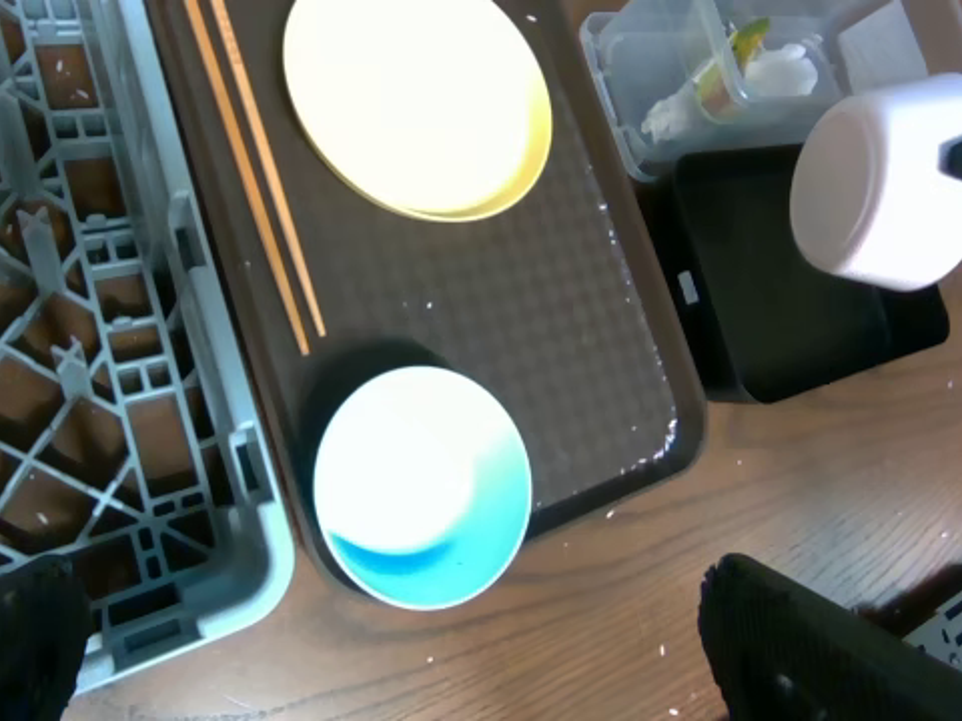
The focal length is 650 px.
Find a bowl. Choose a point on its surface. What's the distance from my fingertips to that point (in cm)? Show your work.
Where the fingertips would meet: at (379, 591), depth ≈ 9.5 cm
Bowl: at (423, 473), depth ≈ 36.9 cm
Forward = object depth - fingertip depth = 36.9 - 9.5 = 27.4 cm
Right of the fingertips ≈ 2.2 cm
Down from the fingertips ≈ 3.0 cm
Total distance = √(forward² + right² + down²) = √(27.4² + 2.2² + 3.0²) = 27.7 cm
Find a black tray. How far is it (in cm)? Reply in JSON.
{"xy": [788, 327], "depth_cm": 52.0}
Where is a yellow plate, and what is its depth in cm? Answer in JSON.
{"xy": [417, 91], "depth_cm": 42.4}
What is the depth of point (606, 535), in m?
0.418
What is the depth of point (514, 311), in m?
0.421
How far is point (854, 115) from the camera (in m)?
0.347
